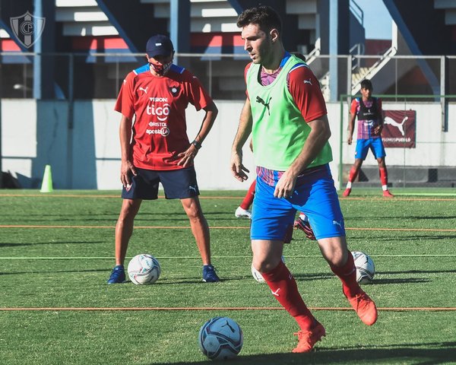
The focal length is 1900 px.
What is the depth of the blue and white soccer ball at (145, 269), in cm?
1720.5
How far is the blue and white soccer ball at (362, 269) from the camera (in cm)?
1661.5
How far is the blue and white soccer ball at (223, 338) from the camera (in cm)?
1117.3
